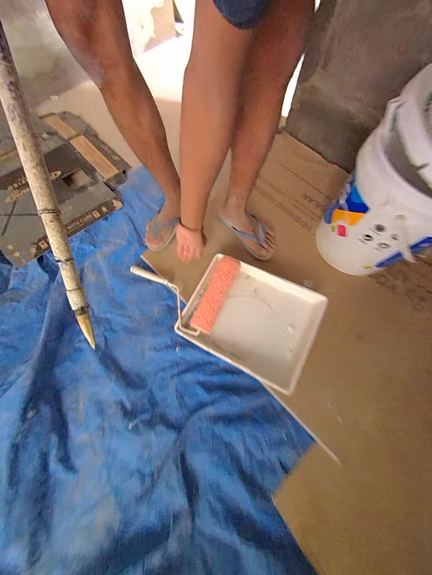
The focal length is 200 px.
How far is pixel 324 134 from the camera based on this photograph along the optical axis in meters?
0.779

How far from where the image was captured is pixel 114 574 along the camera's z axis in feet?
1.344

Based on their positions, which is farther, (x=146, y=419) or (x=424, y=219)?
(x=146, y=419)

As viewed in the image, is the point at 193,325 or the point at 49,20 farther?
the point at 49,20

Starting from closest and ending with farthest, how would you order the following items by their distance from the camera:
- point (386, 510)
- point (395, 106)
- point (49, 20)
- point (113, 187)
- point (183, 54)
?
1. point (395, 106)
2. point (386, 510)
3. point (113, 187)
4. point (49, 20)
5. point (183, 54)

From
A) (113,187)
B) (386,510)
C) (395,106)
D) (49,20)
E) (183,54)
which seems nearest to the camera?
(395,106)

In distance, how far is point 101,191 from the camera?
2.484 ft

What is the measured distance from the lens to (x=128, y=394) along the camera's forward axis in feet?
1.793

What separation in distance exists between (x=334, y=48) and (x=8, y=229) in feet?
3.990

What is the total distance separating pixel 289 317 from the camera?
1.932 feet

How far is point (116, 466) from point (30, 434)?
21.4 cm

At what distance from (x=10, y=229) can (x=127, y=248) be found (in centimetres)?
38.7

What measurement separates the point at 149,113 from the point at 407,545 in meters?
1.167

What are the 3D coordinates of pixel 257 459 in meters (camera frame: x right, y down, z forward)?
(0.105, 0.441, 0.508)

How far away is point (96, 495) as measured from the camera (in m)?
0.490

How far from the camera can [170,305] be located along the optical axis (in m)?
0.641

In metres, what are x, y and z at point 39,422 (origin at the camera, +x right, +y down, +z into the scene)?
(-0.426, 0.326, 0.481)

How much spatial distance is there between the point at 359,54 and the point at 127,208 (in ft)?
2.908

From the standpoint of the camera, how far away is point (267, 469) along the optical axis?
50.3cm

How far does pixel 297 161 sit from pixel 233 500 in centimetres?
116.4

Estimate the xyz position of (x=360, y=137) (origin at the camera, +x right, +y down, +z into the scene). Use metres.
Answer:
(0.515, -0.536, 0.710)

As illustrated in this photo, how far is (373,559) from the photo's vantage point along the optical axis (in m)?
0.459

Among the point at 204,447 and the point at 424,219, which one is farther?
the point at 204,447
